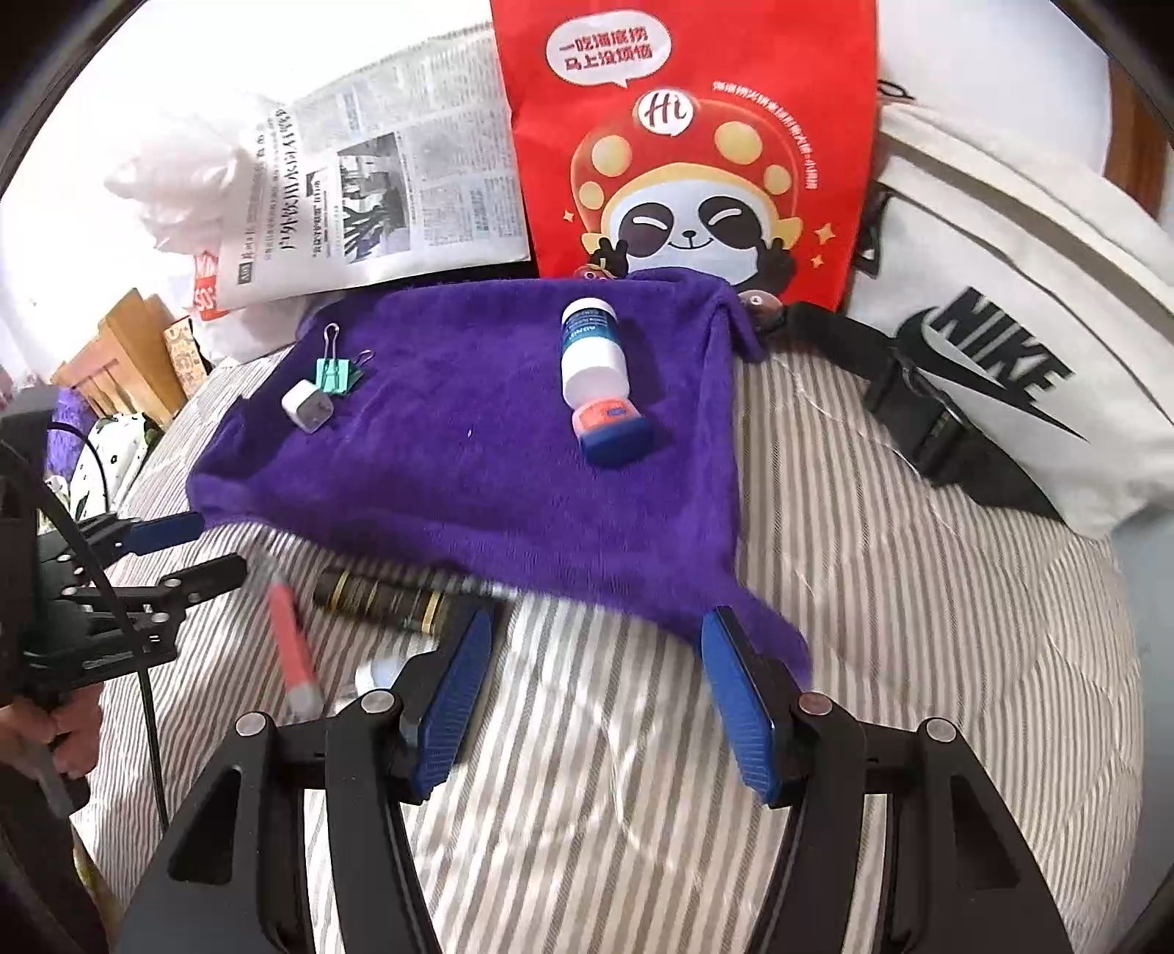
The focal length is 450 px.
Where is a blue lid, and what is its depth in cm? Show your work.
Location: (613, 445)
Edge pixels: (584, 455), (652, 432)
Apparent size = sqrt((652 - 584)^2 + (455 - 432)^2) = 72 px
Physical size ≈ 3.5 cm
Distance = focal length * physical size / apparent size = 450 * 3.5 / 72 = 21.9 cm
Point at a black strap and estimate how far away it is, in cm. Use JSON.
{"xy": [939, 442], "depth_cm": 19.1}
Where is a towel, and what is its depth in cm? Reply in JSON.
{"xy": [450, 459], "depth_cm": 24.3}
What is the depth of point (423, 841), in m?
0.132
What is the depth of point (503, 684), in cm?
17.2
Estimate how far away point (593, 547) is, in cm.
20.1
